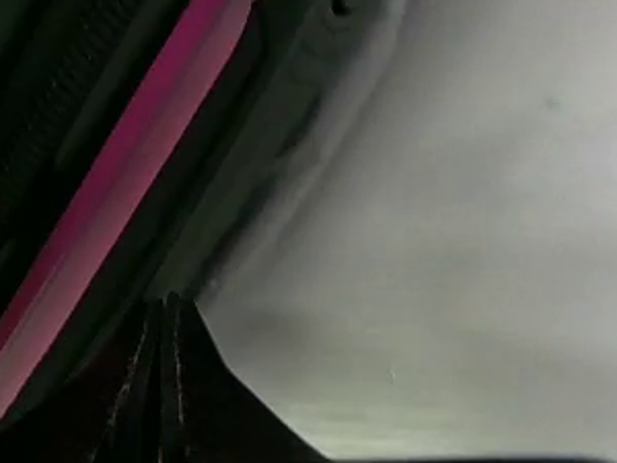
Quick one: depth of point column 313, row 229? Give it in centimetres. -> Point column 313, row 229 sits about 22.5 centimetres away.
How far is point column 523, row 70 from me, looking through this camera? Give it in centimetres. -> 20.7 centimetres, roughly.
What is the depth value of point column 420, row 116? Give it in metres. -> Point column 420, row 116 sits about 0.216 metres away.
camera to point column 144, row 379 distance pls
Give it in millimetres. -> That's 103 millimetres.
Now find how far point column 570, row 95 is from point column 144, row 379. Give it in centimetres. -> The distance is about 14.0 centimetres.
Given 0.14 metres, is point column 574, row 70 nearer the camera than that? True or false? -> False.
